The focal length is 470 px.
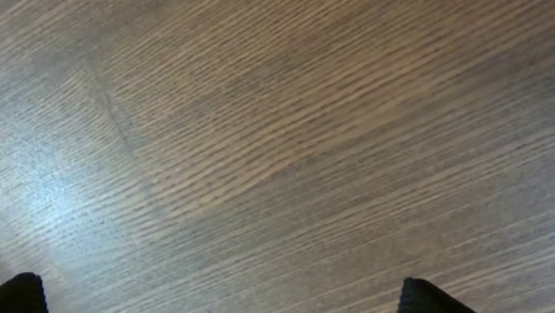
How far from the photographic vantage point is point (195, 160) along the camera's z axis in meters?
0.24

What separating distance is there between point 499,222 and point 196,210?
143mm

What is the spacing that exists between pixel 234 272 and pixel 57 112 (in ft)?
0.42

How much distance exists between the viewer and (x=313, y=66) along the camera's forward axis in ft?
0.74

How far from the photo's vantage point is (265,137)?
23.4 centimetres

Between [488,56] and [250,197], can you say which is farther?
[250,197]

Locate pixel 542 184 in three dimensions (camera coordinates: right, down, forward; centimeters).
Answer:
(11.7, 1.2, 22.6)

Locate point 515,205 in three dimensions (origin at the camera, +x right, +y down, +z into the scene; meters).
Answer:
(0.107, 0.022, 0.229)

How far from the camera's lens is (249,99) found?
0.23 m

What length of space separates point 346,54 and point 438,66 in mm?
41

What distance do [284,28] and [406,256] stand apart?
0.12m

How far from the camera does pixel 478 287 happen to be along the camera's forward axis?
0.779 feet

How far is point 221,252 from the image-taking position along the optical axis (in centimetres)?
24.8

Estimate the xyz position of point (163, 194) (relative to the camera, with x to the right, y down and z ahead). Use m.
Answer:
(-0.060, 0.020, 0.245)

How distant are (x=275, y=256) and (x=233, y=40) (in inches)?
4.36

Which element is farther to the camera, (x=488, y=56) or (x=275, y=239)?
(x=275, y=239)

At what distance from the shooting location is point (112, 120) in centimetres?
24.1

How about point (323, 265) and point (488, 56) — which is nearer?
point (488, 56)

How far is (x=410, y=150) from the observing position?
229 millimetres

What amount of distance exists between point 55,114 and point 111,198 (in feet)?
0.18

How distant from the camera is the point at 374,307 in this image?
9.63 inches
